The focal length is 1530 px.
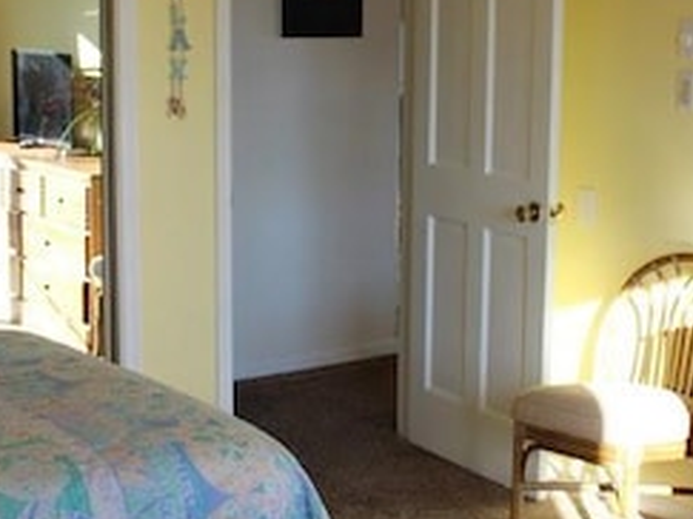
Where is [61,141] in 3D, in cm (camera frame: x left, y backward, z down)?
(88, -475, -36)

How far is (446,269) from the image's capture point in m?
5.29

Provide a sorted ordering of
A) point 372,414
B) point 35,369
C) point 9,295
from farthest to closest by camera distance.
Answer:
point 372,414 → point 9,295 → point 35,369

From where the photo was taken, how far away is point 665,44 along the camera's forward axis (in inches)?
183

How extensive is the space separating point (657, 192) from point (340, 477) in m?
1.43

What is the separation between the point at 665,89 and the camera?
465 cm

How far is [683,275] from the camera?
4592mm

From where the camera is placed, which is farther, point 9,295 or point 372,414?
point 372,414

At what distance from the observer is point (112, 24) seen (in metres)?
4.76

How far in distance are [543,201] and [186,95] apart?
1.18 metres

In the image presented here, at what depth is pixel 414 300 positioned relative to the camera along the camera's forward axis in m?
5.46

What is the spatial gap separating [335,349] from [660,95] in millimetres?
2470

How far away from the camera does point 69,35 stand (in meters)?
4.74

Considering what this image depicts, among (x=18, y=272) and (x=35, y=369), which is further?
(x=18, y=272)

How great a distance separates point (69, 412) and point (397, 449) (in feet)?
8.79

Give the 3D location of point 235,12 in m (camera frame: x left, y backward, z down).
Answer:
(0.45, -6.21, -0.99)

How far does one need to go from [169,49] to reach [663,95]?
5.06ft

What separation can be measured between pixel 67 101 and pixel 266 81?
5.53 feet

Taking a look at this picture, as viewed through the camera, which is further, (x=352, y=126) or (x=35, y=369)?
(x=352, y=126)

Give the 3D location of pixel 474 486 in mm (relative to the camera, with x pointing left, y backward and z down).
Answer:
(-427, -5069, 755)

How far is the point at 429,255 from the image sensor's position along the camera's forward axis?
5367 mm

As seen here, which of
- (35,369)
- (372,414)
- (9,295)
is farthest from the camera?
(372,414)

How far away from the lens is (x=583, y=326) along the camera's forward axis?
197 inches
